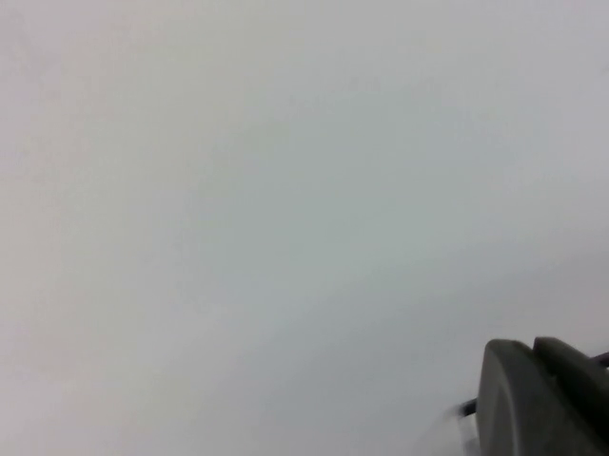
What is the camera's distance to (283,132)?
31.0 cm

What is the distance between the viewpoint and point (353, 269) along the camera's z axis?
379 millimetres

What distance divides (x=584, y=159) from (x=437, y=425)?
0.243 meters

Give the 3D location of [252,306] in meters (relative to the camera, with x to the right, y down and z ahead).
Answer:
(-0.033, 0.048, 0.388)

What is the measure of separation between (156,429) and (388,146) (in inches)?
10.87

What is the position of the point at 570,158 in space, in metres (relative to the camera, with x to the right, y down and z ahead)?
(0.154, -0.045, 0.333)

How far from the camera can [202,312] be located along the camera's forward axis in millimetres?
386

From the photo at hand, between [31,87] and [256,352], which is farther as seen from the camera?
[256,352]

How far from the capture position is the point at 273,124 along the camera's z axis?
12.07 inches

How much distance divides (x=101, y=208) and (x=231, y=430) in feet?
0.693

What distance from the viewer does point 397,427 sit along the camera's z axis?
1.518 feet

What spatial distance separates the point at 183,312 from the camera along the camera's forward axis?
1.262 ft

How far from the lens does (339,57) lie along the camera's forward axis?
287 millimetres

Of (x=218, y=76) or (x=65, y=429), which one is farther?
(x=65, y=429)

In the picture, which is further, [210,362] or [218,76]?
[210,362]

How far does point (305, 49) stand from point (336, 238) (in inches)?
4.80

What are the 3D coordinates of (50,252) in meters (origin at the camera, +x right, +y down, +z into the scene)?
(-0.149, 0.010, 0.345)

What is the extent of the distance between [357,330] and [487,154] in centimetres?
15.4

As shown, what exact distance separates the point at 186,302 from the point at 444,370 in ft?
0.659

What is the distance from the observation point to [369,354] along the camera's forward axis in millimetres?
420

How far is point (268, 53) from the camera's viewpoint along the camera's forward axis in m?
0.284
